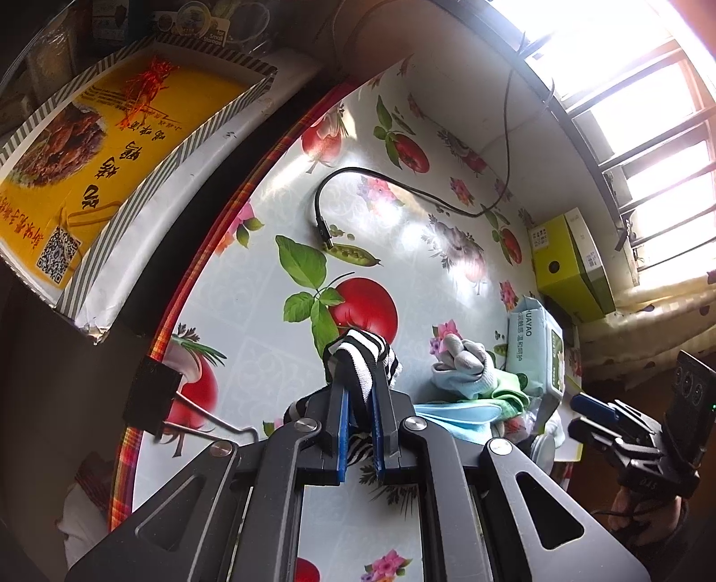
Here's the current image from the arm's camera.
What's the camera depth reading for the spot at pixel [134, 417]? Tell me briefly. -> Looks like 12.6cm.
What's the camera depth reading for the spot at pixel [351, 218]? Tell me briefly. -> Looks like 25.5cm.
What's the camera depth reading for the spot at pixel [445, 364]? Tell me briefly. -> Looks like 23.5cm.
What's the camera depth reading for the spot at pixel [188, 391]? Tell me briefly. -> Looks like 15.2cm.
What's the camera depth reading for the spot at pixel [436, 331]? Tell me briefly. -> Looks like 27.6cm.
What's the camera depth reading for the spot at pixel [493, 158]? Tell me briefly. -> Looks like 43.5cm.
